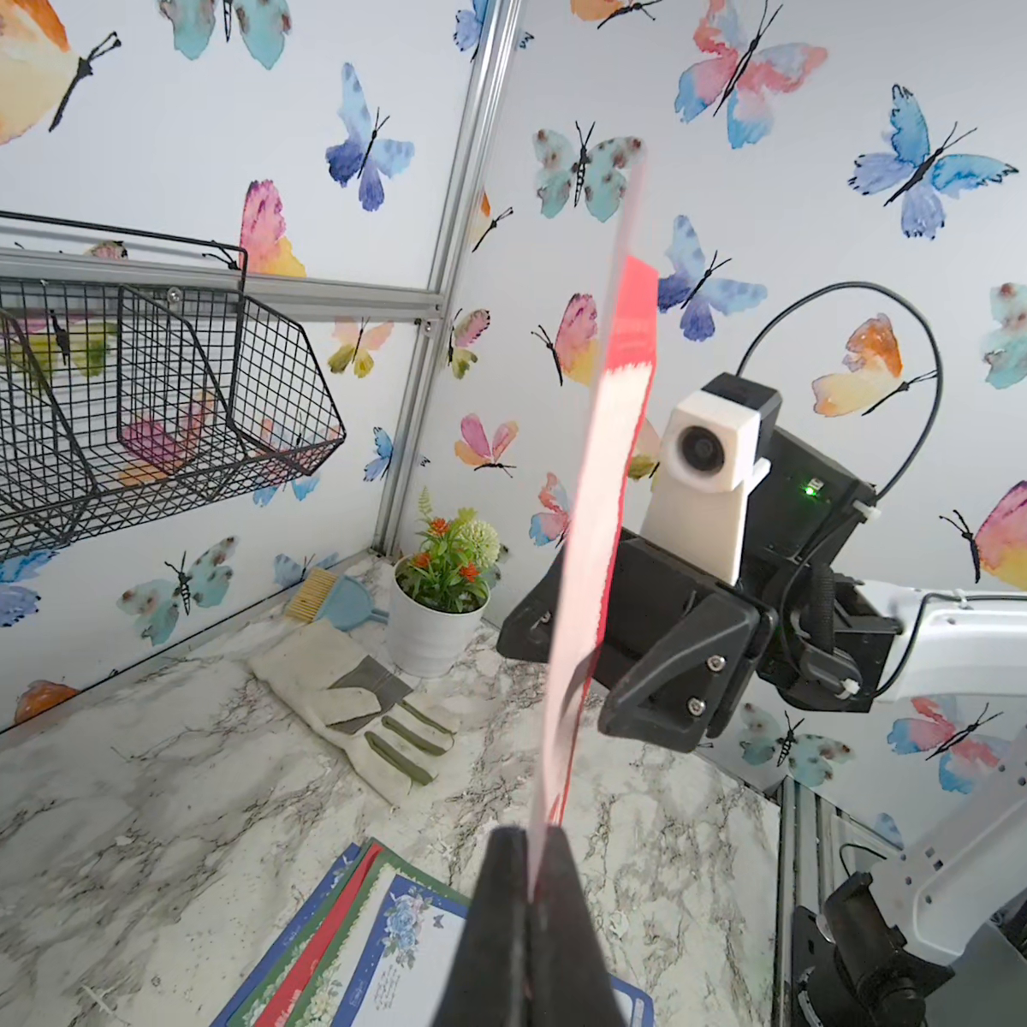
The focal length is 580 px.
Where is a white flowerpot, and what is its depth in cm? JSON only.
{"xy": [425, 636], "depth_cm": 72.0}
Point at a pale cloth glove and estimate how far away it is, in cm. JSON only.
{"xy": [391, 733], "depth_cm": 66.4}
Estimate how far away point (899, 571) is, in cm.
70.3
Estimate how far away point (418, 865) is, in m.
0.555
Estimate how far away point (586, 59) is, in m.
0.690
